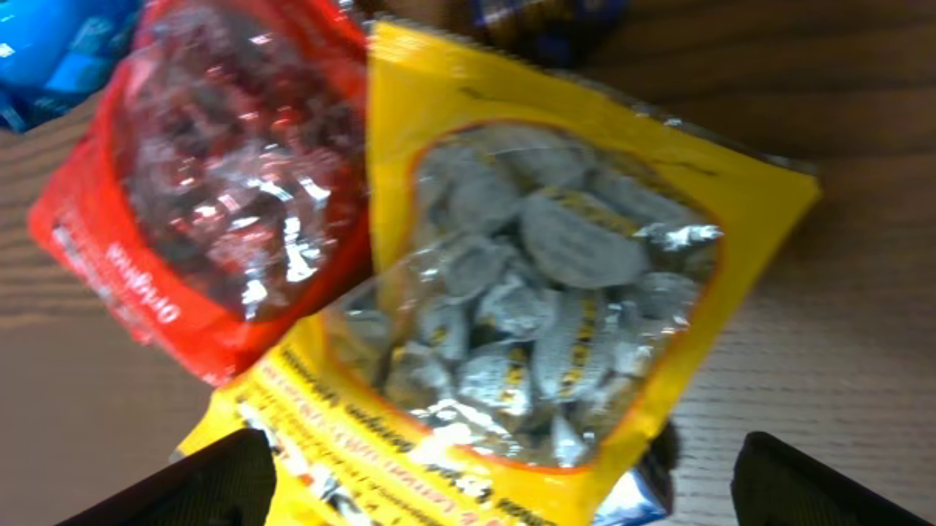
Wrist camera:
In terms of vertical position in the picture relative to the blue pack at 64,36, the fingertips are further down.
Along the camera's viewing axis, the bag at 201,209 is 140 mm out.
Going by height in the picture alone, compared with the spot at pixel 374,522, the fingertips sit higher.
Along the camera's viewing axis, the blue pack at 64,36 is 158 mm out.
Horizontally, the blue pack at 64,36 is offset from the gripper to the left.
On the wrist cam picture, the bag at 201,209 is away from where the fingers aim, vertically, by 28 mm up.
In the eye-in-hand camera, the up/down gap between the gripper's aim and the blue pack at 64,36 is 72 mm up.
